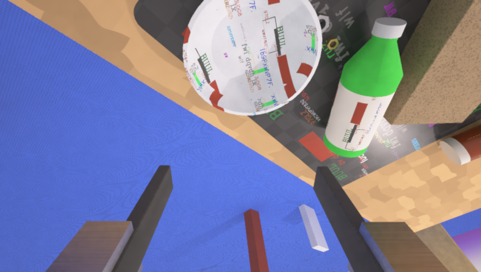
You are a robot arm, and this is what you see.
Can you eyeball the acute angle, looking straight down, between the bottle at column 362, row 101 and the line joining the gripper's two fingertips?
86 degrees
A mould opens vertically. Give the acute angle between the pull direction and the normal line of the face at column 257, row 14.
0 degrees
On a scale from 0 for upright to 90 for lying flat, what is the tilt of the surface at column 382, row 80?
61 degrees
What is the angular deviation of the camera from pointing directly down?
43 degrees
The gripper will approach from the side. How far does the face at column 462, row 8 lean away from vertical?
0 degrees
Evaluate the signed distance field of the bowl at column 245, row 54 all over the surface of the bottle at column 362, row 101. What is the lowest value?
4.7 centimeters
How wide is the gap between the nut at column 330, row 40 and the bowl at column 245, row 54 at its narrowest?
3.4 centimeters
